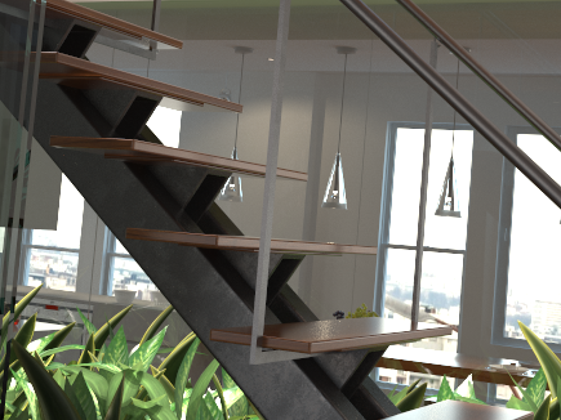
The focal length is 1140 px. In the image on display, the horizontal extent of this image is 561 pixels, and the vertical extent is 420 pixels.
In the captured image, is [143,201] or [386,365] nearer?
[143,201]

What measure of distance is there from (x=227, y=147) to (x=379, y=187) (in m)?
0.68

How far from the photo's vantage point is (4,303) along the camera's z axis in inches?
77.1

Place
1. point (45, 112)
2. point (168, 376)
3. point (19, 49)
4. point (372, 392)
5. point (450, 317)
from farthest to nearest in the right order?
point (450, 317)
point (168, 376)
point (45, 112)
point (372, 392)
point (19, 49)

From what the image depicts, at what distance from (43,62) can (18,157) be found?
14.0 inches

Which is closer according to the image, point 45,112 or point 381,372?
point 45,112

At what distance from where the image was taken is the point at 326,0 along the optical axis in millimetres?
4360

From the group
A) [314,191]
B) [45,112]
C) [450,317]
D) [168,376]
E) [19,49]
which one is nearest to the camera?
[19,49]

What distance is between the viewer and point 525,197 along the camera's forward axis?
13.3 ft

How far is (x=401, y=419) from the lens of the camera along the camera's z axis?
90.1 inches

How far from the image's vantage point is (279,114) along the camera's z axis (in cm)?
200

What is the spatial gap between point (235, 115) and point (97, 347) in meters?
1.06

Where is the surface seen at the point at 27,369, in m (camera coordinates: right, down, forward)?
(-0.54, 0.34, 2.48)

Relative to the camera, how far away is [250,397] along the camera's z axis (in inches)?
90.1

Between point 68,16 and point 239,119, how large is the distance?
2014 millimetres

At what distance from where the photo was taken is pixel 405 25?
4.30 metres

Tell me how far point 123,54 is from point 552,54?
1.84m

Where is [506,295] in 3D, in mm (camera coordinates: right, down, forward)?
(796, 301, 4072)

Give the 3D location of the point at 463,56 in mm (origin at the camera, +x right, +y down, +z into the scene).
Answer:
(429, -361, 2665)

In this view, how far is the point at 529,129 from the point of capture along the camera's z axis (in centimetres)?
406

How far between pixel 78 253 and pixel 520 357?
194 cm

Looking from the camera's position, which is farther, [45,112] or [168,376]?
[168,376]

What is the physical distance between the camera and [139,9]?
484 centimetres
